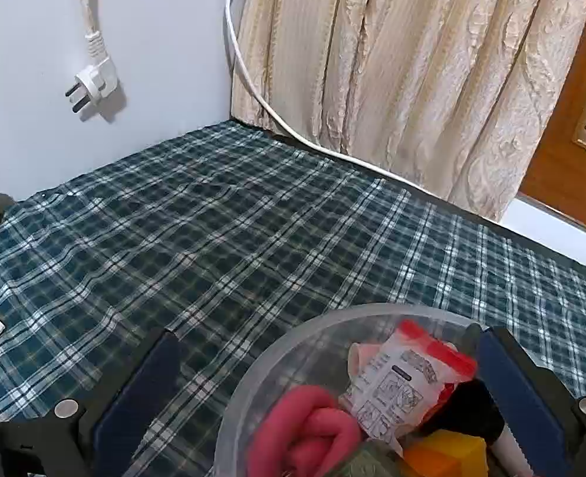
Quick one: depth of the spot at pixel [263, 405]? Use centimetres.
16.2 centimetres

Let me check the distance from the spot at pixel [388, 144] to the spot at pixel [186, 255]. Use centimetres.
31.7 centimetres

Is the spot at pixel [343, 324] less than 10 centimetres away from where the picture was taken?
no

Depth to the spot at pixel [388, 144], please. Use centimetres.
46.4 centimetres

